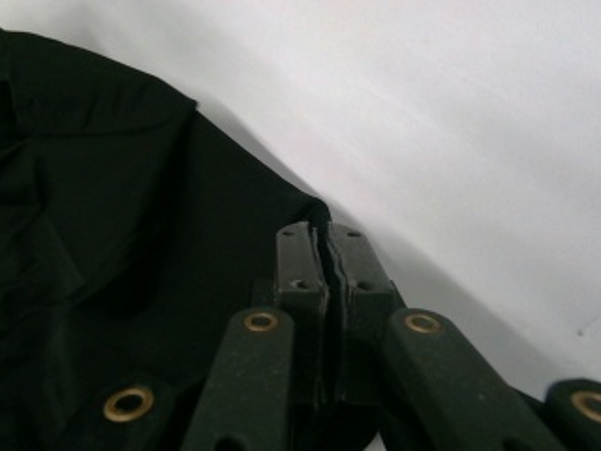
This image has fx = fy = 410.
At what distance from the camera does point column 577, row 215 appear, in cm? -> 10.6
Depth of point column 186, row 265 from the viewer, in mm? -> 134
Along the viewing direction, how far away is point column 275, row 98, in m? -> 0.158
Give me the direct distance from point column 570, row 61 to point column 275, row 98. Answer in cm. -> 9.6
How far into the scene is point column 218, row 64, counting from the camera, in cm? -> 17.8
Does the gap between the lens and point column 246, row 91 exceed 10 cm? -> Yep
